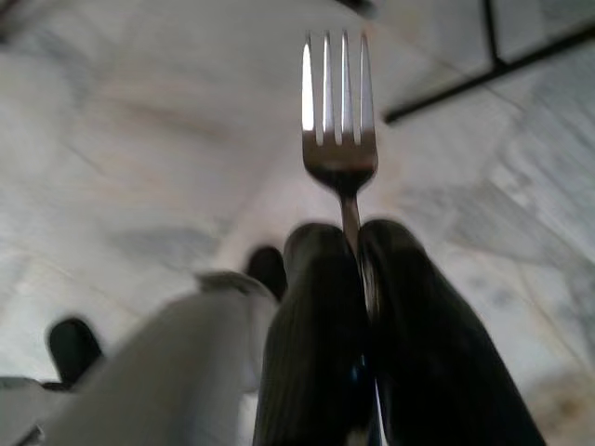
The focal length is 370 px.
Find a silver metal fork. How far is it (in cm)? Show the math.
Pixel: (344, 163)
Edges: (303, 146), (375, 142)
Span in pixels = √((375 - 303)² + (146 - 142)²) = 72 px
Real span ≈ 2.3 cm
Depth = focal length · real span / span in pixels = 370 · 2.3 / 72 = 11.8 cm
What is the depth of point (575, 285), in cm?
66.8
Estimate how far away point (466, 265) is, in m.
0.660
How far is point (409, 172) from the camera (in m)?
0.647
